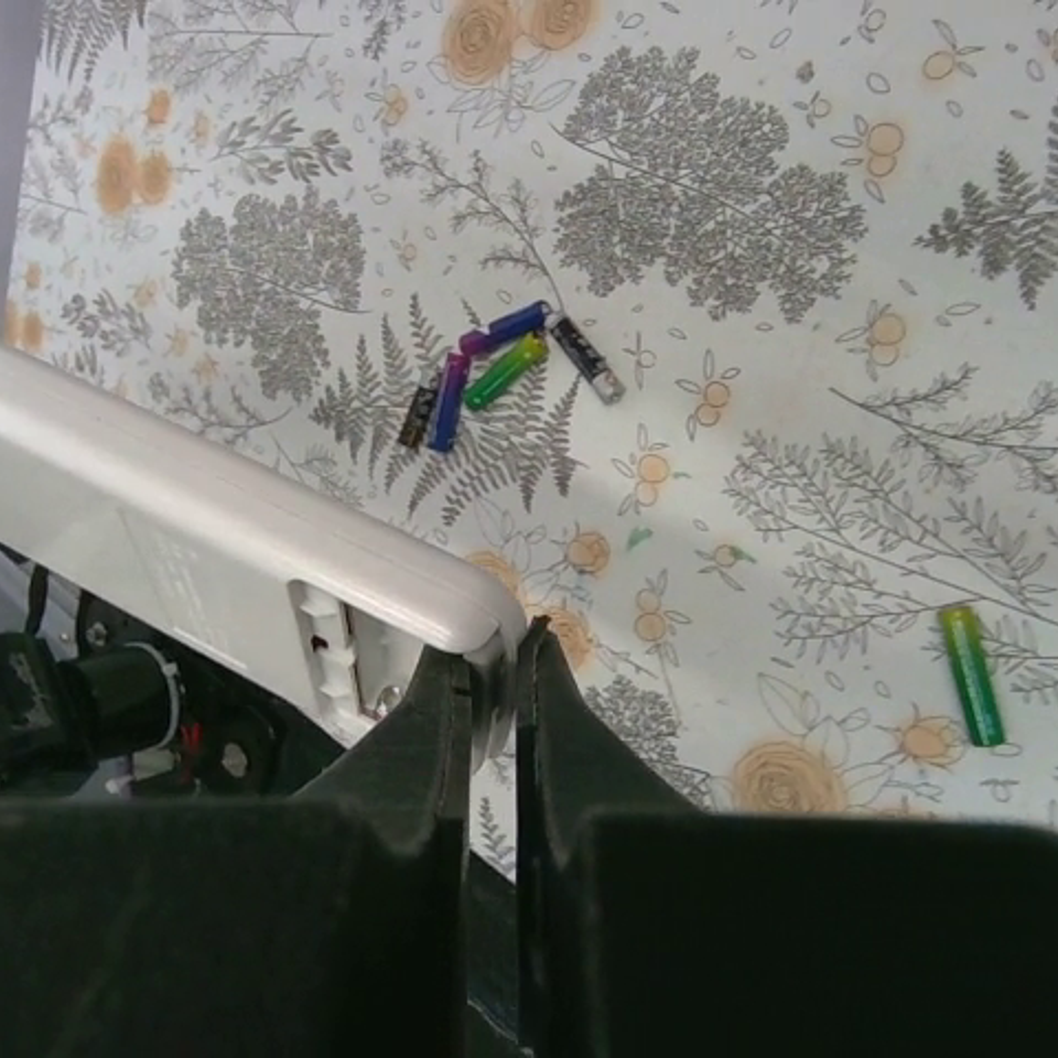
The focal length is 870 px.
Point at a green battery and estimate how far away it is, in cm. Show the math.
Location: (959, 622)
Edges: (955, 606), (988, 745)
Span in the image = sqrt((988 - 955)^2 + (745 - 606)^2) = 143 px
Physical span ≈ 4.3 cm
Depth = focal length * physical span / span in the image = 870 * 4.3 / 143 = 26.2 cm
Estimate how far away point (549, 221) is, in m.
0.347
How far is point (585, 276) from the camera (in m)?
0.340
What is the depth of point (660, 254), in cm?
32.1
